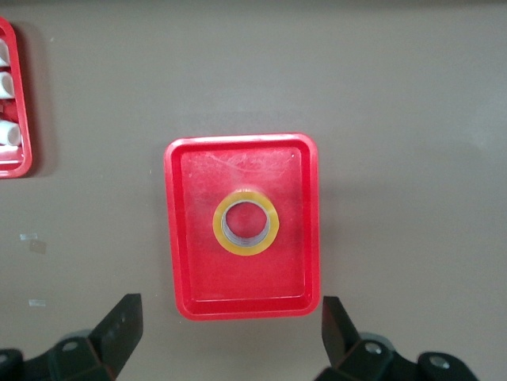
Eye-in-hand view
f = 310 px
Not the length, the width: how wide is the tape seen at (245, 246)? 11.2 cm.
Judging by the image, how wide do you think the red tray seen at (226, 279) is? 26.4 cm.
